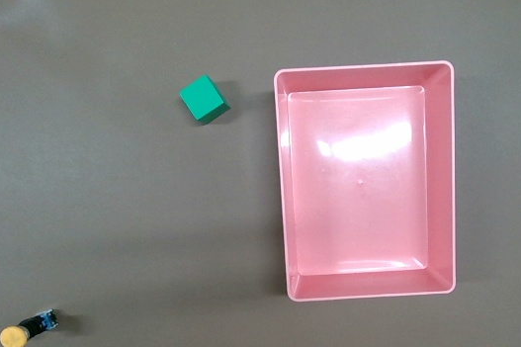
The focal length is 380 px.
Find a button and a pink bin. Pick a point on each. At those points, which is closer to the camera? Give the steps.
Button: pixel (26, 329), depth ≈ 58.2 cm
Pink bin: pixel (369, 70), depth ≈ 52.2 cm
Compare the depths: 52.2 < 58.2
Closer to the camera: pink bin
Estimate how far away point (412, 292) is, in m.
0.556
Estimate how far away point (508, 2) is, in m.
0.587
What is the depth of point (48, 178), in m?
0.628
